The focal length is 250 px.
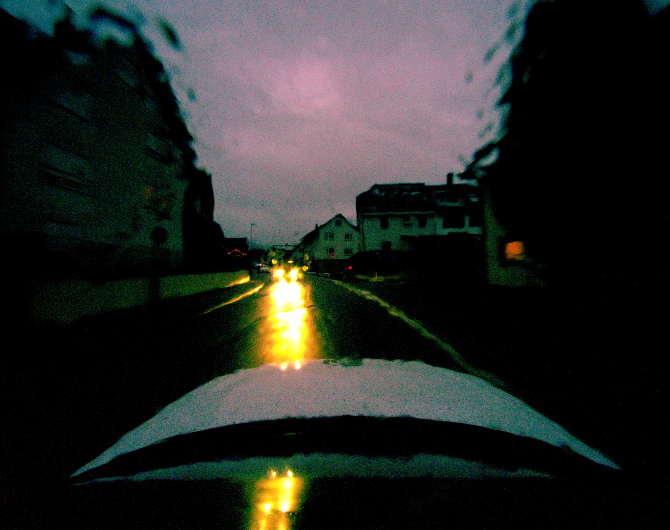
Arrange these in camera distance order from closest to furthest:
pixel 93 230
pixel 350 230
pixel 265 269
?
pixel 93 230 < pixel 265 269 < pixel 350 230

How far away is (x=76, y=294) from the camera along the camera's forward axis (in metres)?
6.66

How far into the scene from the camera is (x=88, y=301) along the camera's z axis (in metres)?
7.01

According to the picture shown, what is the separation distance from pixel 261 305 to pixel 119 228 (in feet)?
25.6

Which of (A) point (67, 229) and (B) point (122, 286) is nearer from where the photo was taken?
(B) point (122, 286)

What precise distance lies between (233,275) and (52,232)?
10074 mm

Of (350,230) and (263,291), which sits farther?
(350,230)

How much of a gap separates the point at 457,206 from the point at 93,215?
27.7m

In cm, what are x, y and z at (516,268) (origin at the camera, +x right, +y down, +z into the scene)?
(711, 19, 1011)

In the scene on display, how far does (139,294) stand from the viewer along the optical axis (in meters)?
8.96

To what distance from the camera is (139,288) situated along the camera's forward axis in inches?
354

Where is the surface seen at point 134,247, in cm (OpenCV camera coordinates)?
(-995, -77, 1214)

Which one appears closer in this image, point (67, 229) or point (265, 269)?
point (67, 229)

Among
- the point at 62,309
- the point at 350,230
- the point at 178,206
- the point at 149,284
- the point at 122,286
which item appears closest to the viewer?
the point at 62,309

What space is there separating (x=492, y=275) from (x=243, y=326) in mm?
10872

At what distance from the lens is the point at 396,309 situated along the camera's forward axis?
8.34 meters

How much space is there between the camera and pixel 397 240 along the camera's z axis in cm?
2629

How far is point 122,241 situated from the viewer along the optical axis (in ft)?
38.0

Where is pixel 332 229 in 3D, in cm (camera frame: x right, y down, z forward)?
(-139, -671, 4982)

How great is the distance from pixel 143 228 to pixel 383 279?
16260 millimetres

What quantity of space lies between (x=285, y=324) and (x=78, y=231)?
9.79m

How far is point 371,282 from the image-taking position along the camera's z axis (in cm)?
1825

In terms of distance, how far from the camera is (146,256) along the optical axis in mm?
12794
